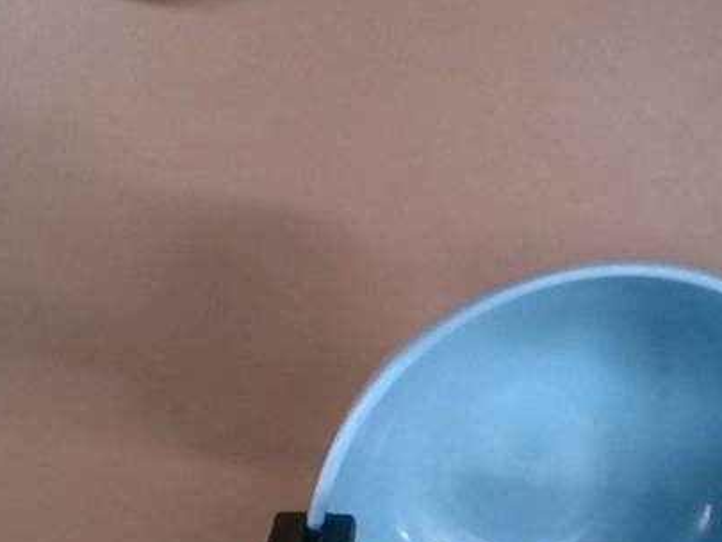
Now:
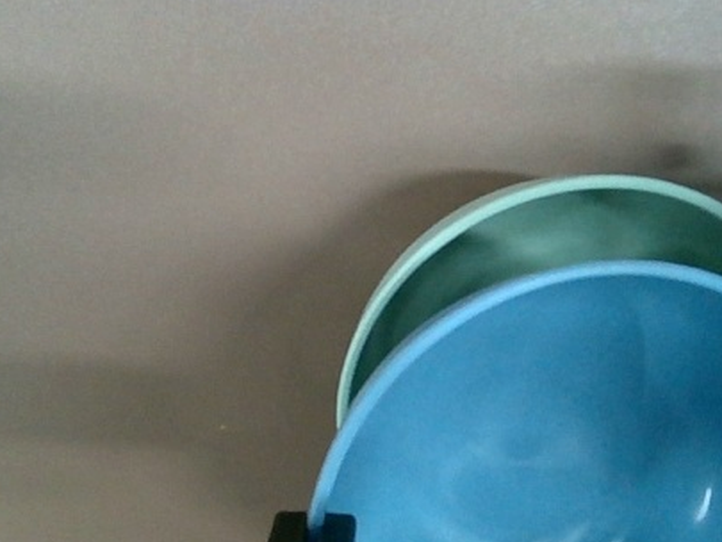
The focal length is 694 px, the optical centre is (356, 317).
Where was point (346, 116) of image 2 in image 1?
hidden
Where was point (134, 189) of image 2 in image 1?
hidden
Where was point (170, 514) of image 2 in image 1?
out of view
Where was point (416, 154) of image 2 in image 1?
hidden
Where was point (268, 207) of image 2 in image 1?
hidden
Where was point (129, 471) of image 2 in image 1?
out of view
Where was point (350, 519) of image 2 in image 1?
on the gripper
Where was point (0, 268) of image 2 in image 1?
out of view
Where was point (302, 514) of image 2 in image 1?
on the gripper
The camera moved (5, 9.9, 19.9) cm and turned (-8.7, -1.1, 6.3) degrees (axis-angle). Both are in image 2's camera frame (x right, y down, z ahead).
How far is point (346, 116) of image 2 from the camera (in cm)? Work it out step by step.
In image 1: hidden, so can't triangulate
Depth ≈ 21.0 cm
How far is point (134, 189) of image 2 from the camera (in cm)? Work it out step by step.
In image 1: hidden, so can't triangulate
Depth ≈ 21.5 cm
